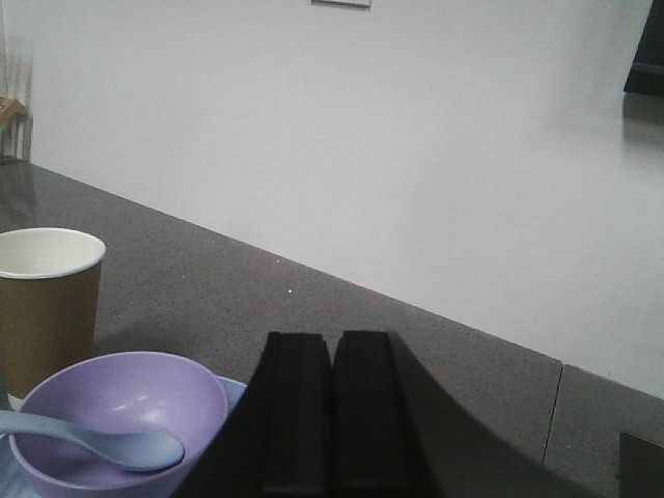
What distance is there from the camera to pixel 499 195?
0.601 metres

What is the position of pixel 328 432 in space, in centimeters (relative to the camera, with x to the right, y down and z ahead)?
(-0.1, 3.2, 8.2)

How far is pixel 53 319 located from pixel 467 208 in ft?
1.475

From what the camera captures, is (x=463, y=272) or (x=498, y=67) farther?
(x=463, y=272)

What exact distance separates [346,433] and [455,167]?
1.857 feet

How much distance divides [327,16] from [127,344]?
45.3 cm

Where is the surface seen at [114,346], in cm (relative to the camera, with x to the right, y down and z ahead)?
(-21.1, 11.1, 50.4)

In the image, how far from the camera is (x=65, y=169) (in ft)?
3.168

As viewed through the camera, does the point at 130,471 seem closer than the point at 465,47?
Yes

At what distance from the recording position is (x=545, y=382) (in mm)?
563

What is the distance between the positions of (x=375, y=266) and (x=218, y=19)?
41.1 centimetres

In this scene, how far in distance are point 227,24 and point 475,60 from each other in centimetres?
35.3

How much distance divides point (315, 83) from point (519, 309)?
0.385m

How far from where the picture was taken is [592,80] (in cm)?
53.1

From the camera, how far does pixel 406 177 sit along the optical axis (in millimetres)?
651

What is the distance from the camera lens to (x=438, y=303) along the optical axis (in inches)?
26.44

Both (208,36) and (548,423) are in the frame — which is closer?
(548,423)

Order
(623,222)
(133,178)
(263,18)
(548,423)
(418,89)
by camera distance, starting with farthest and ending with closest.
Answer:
(133,178)
(263,18)
(418,89)
(623,222)
(548,423)

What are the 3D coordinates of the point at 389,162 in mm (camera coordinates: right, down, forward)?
(73, -89, 657)

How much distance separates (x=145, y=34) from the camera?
799 millimetres

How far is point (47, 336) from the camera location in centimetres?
38.3

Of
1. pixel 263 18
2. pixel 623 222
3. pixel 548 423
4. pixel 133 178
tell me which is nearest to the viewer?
pixel 548 423

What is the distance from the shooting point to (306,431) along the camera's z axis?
3.18 inches
